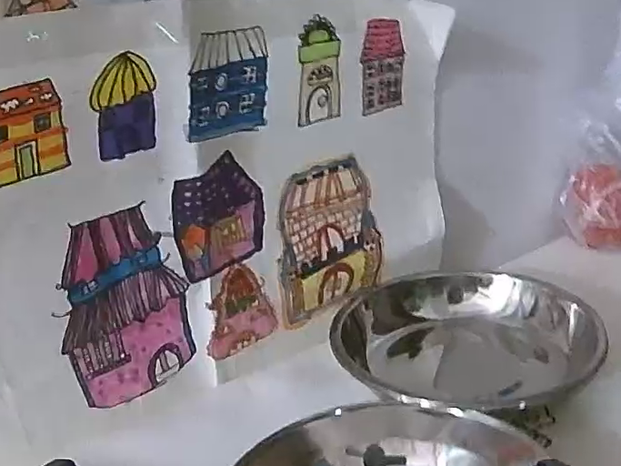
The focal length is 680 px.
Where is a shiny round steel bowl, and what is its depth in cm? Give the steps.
Position in the image: (477, 342)
Opposite edges: (330, 343), (607, 343)
Size in the image = 607 − 330 = 277 px
True size ≈ 16.1 cm
Distance from the camera = focal length × true size ÷ size in the image = 680 × 16.1 ÷ 277 = 39.5 cm
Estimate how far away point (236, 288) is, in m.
0.404
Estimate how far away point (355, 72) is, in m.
0.411
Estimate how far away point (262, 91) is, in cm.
37.7
